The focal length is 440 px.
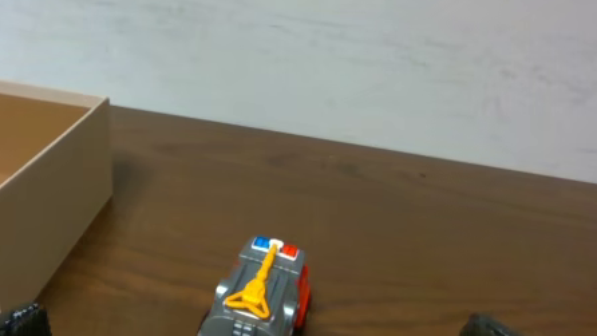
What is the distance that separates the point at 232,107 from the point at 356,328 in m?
0.366

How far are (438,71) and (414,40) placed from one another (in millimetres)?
51

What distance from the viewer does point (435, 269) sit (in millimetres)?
407

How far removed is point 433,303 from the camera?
368 millimetres

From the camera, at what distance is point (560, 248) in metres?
0.482

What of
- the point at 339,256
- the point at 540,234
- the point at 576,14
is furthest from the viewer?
the point at 576,14

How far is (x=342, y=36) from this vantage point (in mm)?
550

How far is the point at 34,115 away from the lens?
1.216 feet

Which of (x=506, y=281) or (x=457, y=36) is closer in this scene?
(x=506, y=281)

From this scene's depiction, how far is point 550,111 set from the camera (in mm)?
591

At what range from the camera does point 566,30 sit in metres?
0.542

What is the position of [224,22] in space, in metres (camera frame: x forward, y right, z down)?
(0.544, -0.094, -0.183)

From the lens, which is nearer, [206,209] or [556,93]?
[206,209]

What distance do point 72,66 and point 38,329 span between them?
0.579 m

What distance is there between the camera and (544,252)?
46.8cm

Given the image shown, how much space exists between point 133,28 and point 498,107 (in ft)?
1.584

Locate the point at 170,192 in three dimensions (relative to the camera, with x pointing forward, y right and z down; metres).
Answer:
(0.437, -0.132, 0.025)

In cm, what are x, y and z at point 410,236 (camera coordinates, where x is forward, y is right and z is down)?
(44.9, 11.1, 6.9)

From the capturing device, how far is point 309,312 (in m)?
0.331

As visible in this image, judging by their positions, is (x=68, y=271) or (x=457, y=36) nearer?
(x=68, y=271)

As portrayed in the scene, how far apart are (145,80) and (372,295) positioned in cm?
41.6

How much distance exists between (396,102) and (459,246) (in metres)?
0.219

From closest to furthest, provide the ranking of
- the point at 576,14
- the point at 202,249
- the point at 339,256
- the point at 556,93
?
1. the point at 202,249
2. the point at 339,256
3. the point at 576,14
4. the point at 556,93
